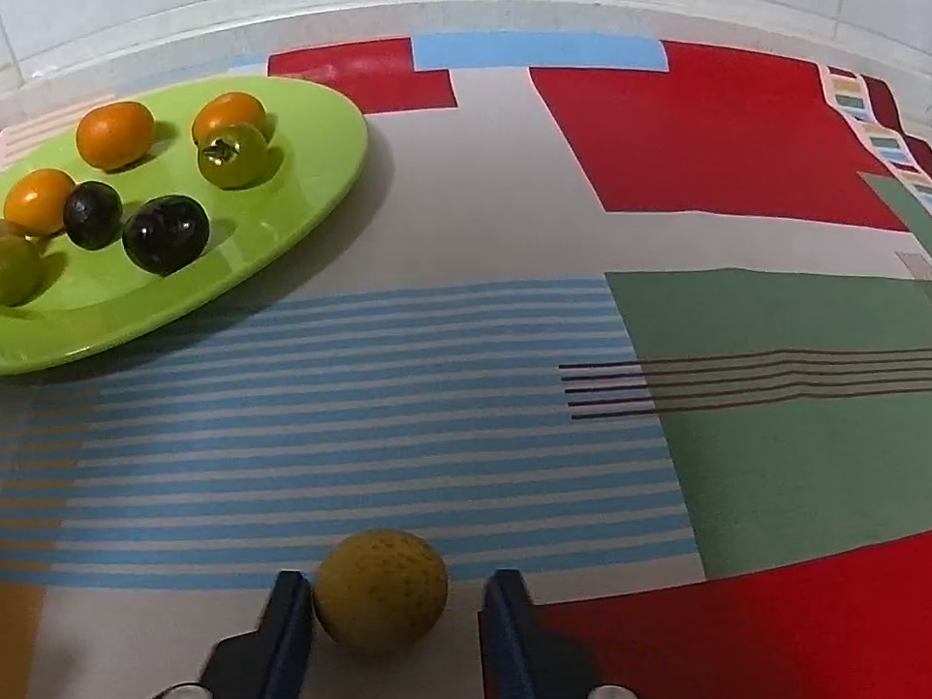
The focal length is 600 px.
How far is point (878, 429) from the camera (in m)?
0.14
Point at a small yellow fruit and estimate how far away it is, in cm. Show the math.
Location: (380, 589)
Edges: (314, 592), (447, 592)
Apparent size = 447 - 314 = 133 px
Physical size: about 2.6 cm
Distance = focal length * physical size / apparent size = 600 * 2.6 / 133 = 11.7 cm
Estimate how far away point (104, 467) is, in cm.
15.8
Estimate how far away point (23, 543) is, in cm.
14.4
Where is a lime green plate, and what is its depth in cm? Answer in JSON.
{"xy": [100, 300], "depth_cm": 19.6}
